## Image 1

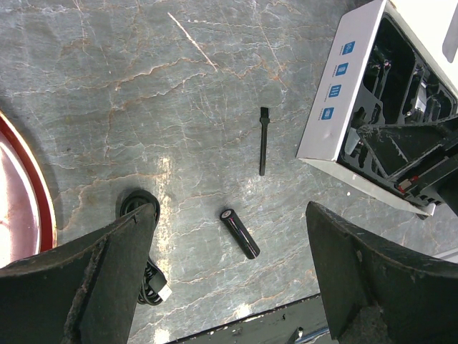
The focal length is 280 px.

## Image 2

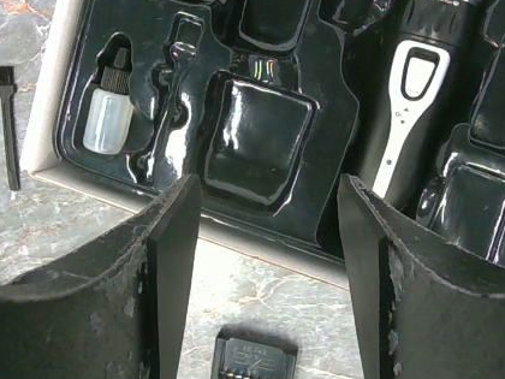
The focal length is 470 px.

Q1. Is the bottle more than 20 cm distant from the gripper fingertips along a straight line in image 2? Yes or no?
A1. No

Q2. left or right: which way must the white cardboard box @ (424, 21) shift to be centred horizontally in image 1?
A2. Left

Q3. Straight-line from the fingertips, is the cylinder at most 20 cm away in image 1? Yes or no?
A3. Yes

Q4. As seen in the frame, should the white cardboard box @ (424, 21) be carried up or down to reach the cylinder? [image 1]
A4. Down

